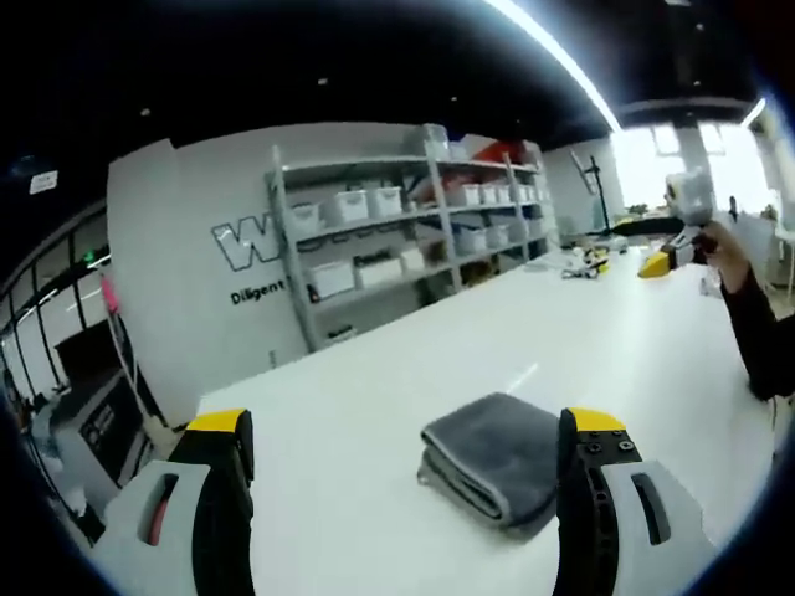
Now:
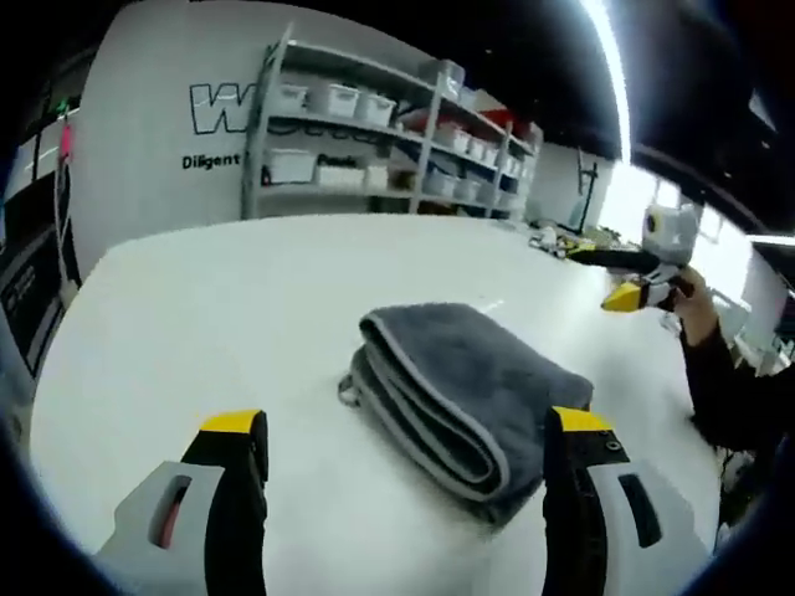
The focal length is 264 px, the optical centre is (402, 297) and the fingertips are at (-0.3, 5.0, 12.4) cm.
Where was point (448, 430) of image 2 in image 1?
[478, 489]
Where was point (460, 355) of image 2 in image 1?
[485, 440]
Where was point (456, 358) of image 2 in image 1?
[482, 442]
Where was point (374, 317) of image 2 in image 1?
[427, 431]
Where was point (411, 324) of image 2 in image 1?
[453, 427]
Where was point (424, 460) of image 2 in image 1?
[470, 507]
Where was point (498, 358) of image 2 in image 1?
[515, 432]
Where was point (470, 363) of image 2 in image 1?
[490, 443]
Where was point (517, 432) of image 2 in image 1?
[520, 482]
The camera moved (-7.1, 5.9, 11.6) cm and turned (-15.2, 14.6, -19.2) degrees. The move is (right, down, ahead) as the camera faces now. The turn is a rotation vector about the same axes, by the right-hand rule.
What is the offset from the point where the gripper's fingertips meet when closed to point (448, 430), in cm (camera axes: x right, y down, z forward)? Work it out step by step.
In image 1: (478, 489)
Lens distortion: significant, but it mostly cancels in the depth
Corrected for the turn = (478, 489) rotated by (15.2, -14.6, 19.2) degrees = (358, 398)
Parallax in x = 358 - 448 = -90 px
Pixels from centre = 358 - 402 = -44 px
Depth = (focal length * move right - pixels from centre * move ahead) / parallax = (264 * (-7.1) - (-44) * 11.6) / (-90) = (-1874.4 - (-510.4)) / (-90) = -1364 / (-90) = 15.2 cm
Right of the camera ~ 3.0 cm
Down from the camera ~ 8.6 cm
Offset = (right, down, depth) - fingertips = (3.0, 8.6, 15.2) - (-0.3, 5.0, 12.4) = (3.3, 3.6, 2.8) cm
Would closing now pinch that exact spot? no
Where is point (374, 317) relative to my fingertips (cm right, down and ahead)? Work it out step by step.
In image 1: (427, 431)
Lens distortion: small
Corrected for the turn = (427, 431) rotated by (15.2, -14.6, 19.2) degrees = (329, 345)
Parallax in x = 329 - 374 = -45 px
Pixels from centre = 329 - 402 = -73 px
Depth = (focal length * move right - pixels from centre * move ahead) / parallax = (264 * (-7.1) - (-73) * 11.6) / (-45) = (-1874.4 - (-846.8)) / (-45) = -1027.6 / (-45) = 22.8 cm
Right of the camera = (x - centre x) * depth / focal length = (374 - 402) * 22.8 / 264 = -2.4 cm
Down from the camera = (y - centre y) * depth / focal length = (317 - 297) * 22.8 / 264 = 1.7 cm
Offset = (right, down, depth) - fingertips = (-2.4, 1.7, 22.8) - (-0.3, 5.0, 12.4) = (-2.1, -3.3, 10.4) cm
Would closing now pinch that exact spot? no
